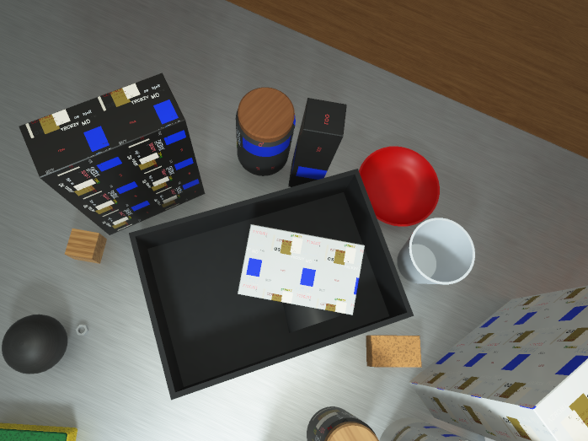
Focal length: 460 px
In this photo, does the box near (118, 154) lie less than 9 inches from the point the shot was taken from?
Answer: nope
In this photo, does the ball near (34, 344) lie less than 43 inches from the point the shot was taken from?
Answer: yep
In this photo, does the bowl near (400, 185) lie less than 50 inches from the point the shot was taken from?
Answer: yep
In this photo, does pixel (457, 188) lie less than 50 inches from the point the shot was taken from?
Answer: yep
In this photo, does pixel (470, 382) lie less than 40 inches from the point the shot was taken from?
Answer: yep
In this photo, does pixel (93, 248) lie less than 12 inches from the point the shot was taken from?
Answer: nope
